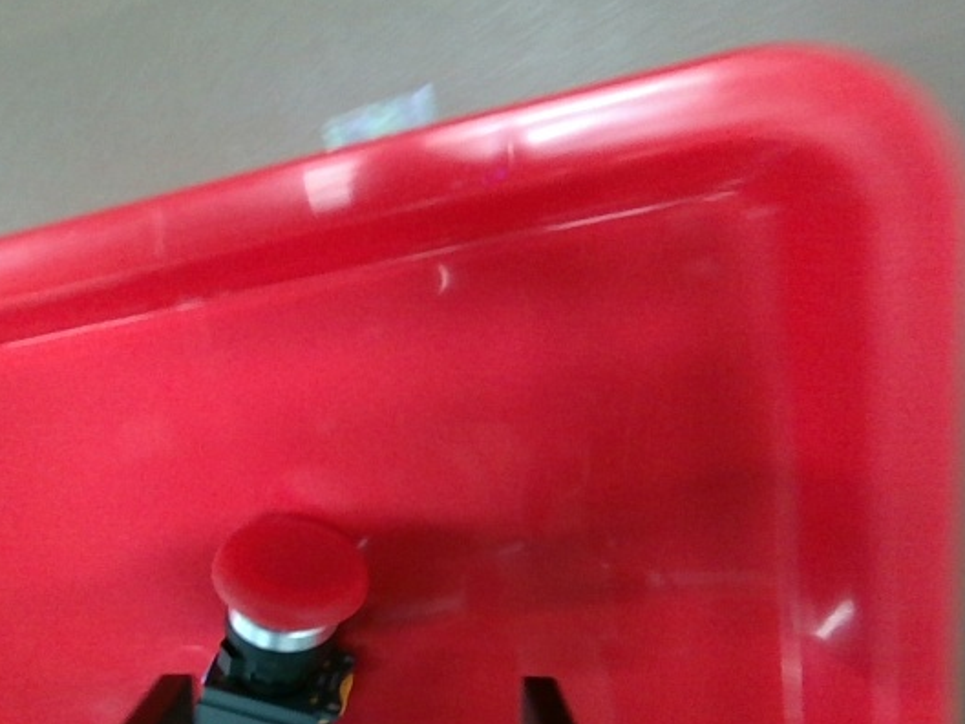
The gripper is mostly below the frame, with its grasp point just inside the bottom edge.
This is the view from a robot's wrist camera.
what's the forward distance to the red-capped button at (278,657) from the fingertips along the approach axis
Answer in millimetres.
5 mm along the approach axis.
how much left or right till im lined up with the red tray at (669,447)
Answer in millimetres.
From here, 75 mm to the right.
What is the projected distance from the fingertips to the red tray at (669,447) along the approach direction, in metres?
0.01 m along the approach axis.
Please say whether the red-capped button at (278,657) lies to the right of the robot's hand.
no
